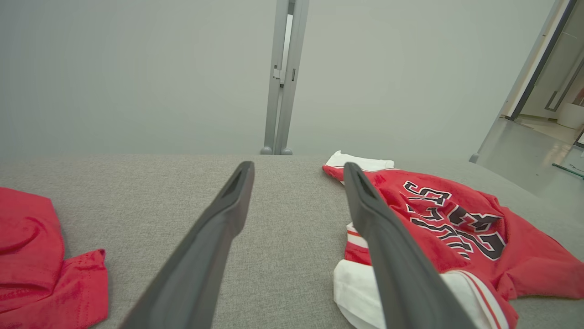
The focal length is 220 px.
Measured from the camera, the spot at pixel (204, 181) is 0.335 metres away.
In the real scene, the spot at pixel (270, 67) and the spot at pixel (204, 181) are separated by 0.446 metres, point to point.
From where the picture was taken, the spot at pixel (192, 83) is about 0.626 metres away.
